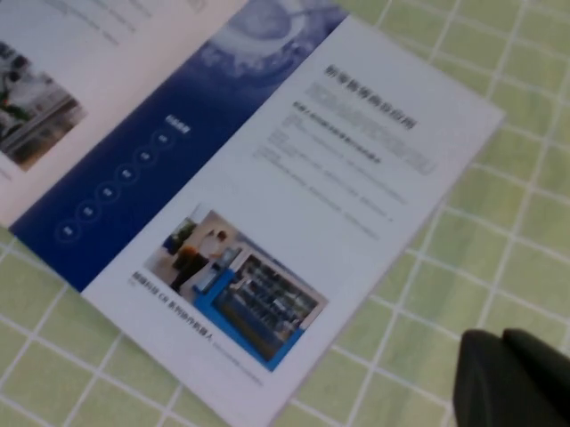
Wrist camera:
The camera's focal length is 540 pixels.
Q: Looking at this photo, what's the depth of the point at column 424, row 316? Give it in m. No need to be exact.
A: Approximately 0.33 metres.
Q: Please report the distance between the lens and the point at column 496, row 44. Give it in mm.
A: The point at column 496, row 44 sits about 414 millimetres away.
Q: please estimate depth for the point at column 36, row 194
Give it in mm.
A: Looks like 364 millimetres.
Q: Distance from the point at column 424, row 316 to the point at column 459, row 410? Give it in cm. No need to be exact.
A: That's roughly 22 centimetres.
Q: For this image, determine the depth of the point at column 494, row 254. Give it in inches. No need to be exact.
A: That's 14 inches.
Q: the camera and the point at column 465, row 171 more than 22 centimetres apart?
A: Yes
